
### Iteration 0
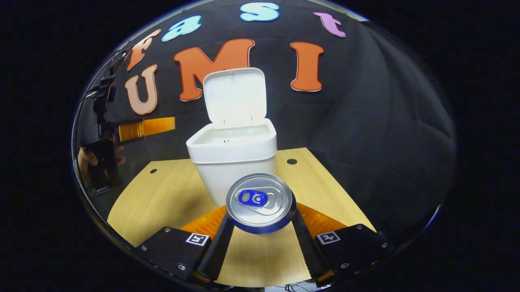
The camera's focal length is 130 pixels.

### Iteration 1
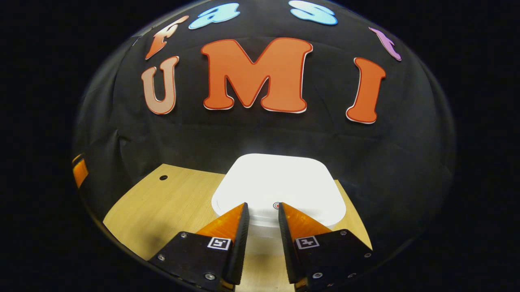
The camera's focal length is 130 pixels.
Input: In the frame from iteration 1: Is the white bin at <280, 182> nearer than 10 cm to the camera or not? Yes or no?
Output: No.
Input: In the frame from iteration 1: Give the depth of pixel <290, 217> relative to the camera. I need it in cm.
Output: Approx. 10.9 cm.
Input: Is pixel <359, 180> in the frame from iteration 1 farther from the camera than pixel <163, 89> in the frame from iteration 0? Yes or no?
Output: Yes.
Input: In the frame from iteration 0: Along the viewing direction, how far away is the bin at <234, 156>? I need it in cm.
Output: Approx. 24.8 cm.
